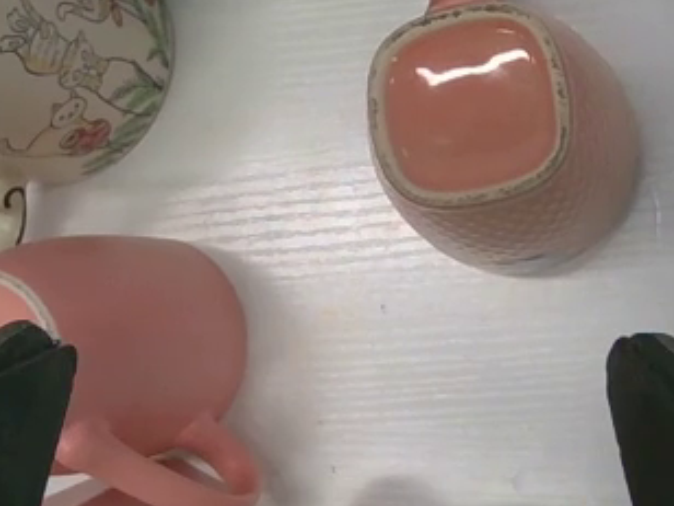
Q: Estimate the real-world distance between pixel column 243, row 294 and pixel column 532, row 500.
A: 0.129m
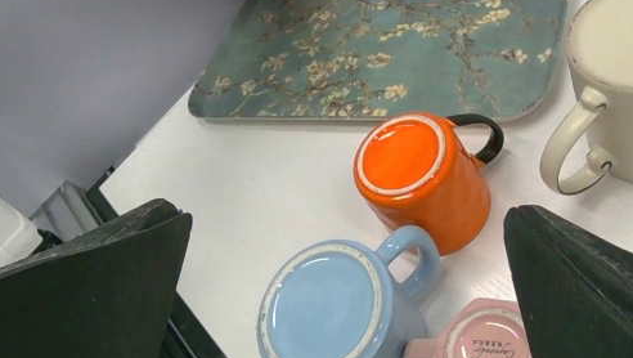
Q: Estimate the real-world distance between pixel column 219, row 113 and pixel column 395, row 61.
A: 0.234m
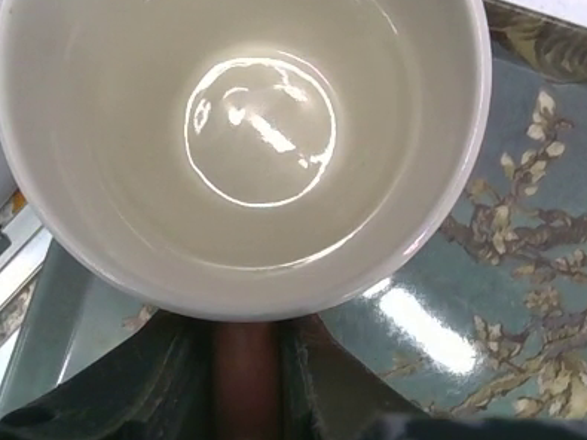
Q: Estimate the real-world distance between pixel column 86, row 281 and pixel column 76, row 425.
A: 0.146m
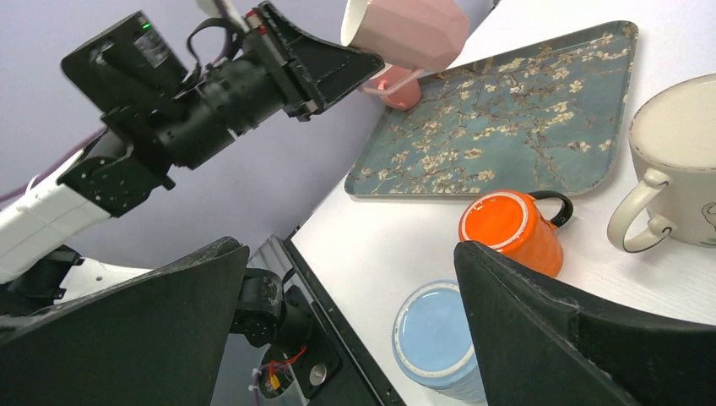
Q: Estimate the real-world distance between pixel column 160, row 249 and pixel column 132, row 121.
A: 0.491m
